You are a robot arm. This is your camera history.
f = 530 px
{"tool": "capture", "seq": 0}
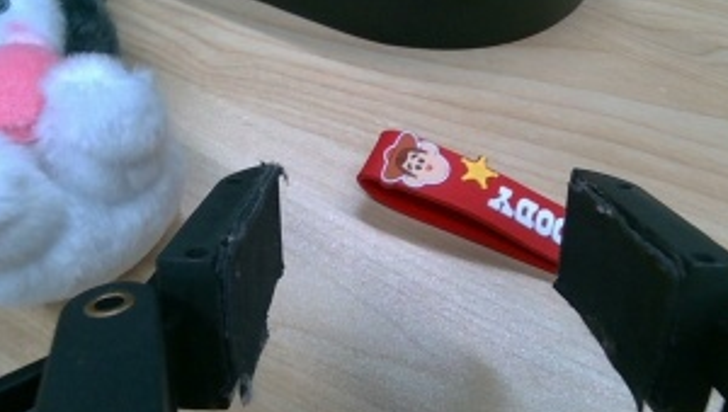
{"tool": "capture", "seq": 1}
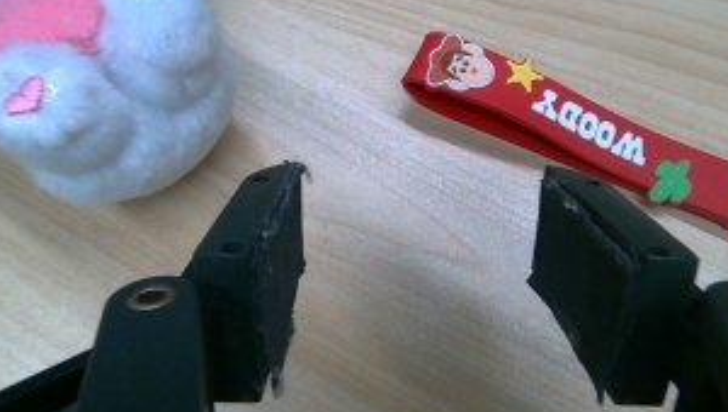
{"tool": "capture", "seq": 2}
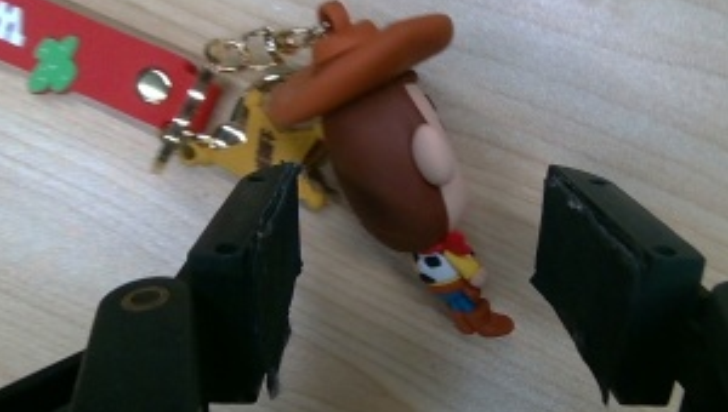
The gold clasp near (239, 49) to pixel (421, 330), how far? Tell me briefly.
Close to 7.9 cm.
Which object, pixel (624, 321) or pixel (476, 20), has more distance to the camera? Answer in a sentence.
Pixel (476, 20), it's more distant.
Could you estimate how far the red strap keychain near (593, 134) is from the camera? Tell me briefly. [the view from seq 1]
About 13.6 cm.
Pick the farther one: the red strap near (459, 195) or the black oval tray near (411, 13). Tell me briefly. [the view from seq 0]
the black oval tray
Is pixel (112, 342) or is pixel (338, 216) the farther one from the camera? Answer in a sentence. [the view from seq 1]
The more distant is pixel (338, 216).
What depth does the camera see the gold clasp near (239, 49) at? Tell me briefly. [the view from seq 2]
About 12.0 cm.
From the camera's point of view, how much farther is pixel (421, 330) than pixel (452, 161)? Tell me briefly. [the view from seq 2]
About 3.4 cm further away.
